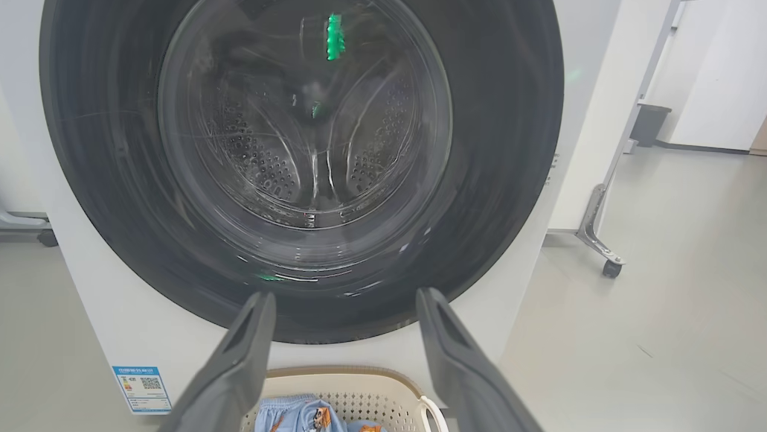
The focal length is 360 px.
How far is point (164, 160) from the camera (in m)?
0.37
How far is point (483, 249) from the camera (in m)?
0.40
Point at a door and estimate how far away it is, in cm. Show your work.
Location: (494, 162)
Opposite edges: (58, 159), (550, 159)
Apparent size = 550 - 58 = 492 px
Actual size ≈ 46.8 cm
Distance = focal length * actual size / apparent size = 360 * 46.8 / 492 = 34.2 cm
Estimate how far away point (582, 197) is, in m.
1.12
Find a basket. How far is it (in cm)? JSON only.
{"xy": [412, 407], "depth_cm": 49.0}
